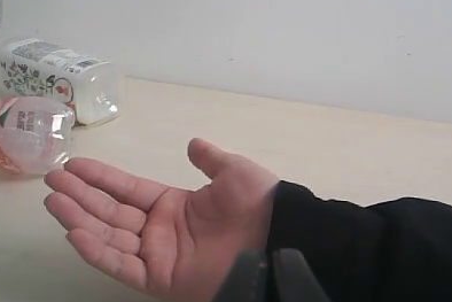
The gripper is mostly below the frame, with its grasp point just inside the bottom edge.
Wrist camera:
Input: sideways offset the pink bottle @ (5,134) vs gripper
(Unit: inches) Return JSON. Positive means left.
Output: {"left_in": 8.0}
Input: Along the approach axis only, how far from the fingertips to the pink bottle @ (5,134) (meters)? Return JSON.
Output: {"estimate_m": 0.323}
